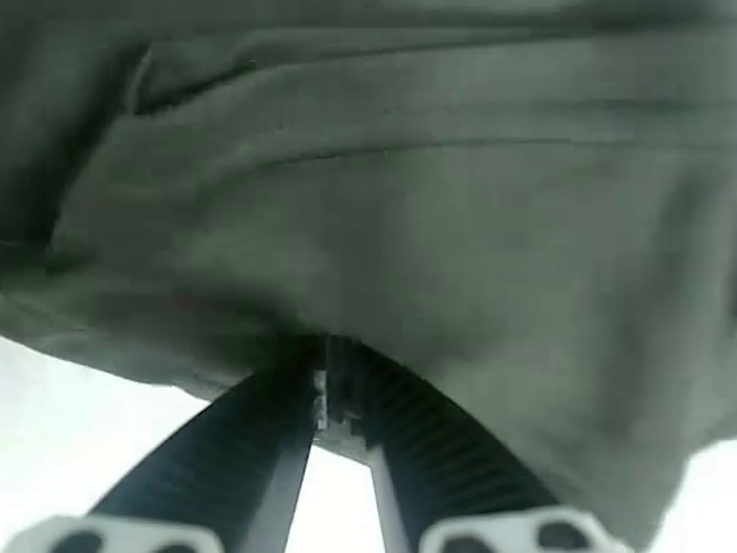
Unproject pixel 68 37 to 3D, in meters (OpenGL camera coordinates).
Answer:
(-0.056, 0.045, -0.111)

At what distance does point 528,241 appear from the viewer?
128 mm

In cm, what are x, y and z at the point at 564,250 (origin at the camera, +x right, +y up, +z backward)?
(4.3, 0.6, -12.9)

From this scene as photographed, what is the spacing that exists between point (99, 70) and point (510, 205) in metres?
0.086

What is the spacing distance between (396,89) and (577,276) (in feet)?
0.188

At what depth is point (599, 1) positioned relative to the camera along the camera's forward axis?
109 millimetres

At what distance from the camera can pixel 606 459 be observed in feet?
0.484

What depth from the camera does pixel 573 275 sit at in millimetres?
131

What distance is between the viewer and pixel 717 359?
133 millimetres

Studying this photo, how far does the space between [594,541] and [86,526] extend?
0.065 m

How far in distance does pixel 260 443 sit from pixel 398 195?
57mm

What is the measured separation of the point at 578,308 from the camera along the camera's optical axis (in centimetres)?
13.4

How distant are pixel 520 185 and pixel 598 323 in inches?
1.50

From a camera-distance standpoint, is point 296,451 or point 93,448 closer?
point 296,451

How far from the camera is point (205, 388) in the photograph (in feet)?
0.448

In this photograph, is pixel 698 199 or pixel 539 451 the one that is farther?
pixel 539 451

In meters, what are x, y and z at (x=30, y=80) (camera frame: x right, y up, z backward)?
(-0.064, 0.037, -0.114)

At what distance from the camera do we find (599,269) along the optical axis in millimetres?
131

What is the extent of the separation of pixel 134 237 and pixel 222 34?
0.145 feet

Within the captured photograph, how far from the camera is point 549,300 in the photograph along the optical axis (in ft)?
0.438

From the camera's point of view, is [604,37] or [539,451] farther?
[539,451]
